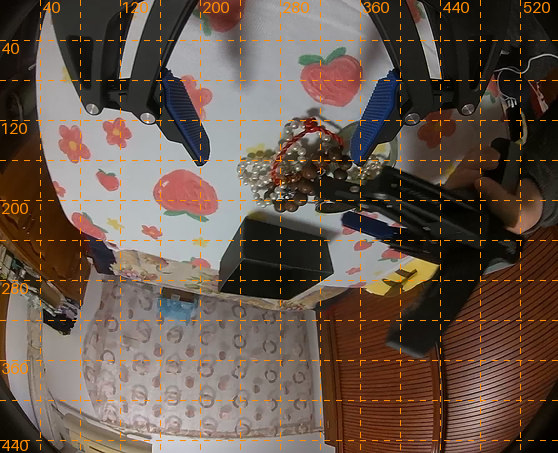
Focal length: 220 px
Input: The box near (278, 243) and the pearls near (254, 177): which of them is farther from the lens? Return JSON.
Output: {"estimate": "box"}
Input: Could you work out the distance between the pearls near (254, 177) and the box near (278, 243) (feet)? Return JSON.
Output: {"estimate_ft": 0.3}
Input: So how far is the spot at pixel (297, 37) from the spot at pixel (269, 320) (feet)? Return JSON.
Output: {"estimate_ft": 7.7}
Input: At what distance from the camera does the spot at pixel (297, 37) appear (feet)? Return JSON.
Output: {"estimate_ft": 0.4}
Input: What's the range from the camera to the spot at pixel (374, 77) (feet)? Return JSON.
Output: {"estimate_ft": 0.4}
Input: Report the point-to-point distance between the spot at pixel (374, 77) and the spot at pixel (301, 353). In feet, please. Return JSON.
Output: {"estimate_ft": 8.1}
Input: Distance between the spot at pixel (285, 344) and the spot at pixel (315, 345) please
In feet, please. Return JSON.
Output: {"estimate_ft": 1.2}
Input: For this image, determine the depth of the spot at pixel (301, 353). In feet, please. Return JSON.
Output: {"estimate_ft": 6.5}
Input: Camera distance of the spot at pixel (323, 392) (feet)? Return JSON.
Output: {"estimate_ft": 5.4}
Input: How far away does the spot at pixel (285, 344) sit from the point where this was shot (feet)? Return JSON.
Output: {"estimate_ft": 6.6}
